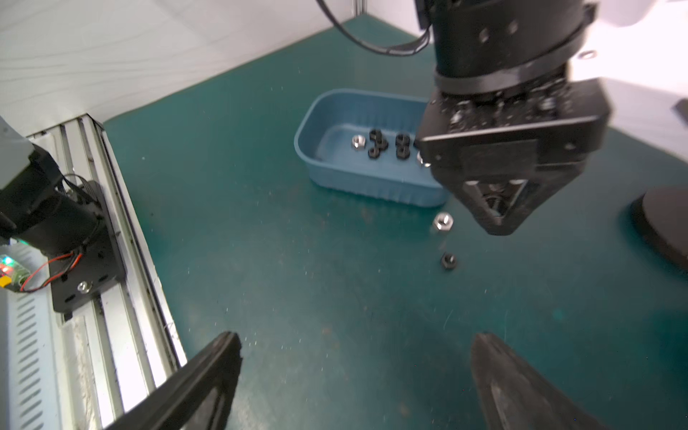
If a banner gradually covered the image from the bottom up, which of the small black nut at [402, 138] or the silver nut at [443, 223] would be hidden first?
the silver nut
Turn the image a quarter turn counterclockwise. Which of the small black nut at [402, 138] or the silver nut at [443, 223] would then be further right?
the silver nut
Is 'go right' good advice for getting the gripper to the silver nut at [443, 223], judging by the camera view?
yes
